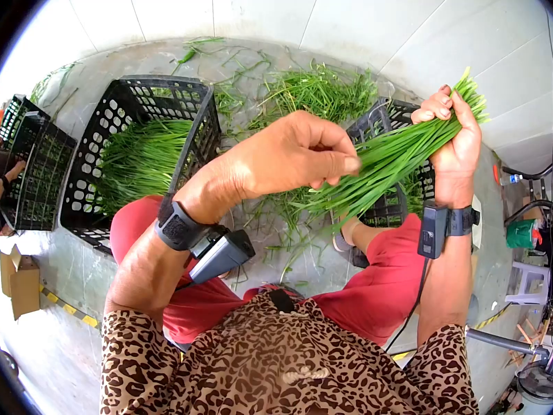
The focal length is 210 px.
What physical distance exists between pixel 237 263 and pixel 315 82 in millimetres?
758

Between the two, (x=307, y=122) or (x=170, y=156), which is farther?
(x=170, y=156)

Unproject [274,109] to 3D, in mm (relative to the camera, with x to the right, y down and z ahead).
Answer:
(-12, -345, 695)

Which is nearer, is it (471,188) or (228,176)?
(228,176)

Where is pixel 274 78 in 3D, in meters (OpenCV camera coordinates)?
(-0.016, -0.498, 0.715)

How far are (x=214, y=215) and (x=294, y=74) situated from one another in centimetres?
77.7

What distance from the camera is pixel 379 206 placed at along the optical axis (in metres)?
0.537

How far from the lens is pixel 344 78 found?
0.771 meters

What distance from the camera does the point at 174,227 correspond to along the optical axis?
16.3 centimetres

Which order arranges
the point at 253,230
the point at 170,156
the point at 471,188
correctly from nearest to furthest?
the point at 471,188
the point at 170,156
the point at 253,230

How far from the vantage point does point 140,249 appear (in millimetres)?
170

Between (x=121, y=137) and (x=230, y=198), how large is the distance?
59.5 centimetres

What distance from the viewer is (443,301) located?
20.1cm

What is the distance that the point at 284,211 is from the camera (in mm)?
663

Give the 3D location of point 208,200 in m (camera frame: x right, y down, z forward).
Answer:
(-0.055, -0.006, 0.164)

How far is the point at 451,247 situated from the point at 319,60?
90.4 cm

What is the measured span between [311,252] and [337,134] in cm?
54.3

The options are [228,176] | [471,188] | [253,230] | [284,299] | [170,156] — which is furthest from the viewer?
[253,230]

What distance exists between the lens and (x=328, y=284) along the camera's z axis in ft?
2.153

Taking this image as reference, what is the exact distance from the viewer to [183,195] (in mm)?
167

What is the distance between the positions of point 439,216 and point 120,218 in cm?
39.1

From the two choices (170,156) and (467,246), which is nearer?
(467,246)

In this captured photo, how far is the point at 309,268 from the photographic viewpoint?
25.97 inches
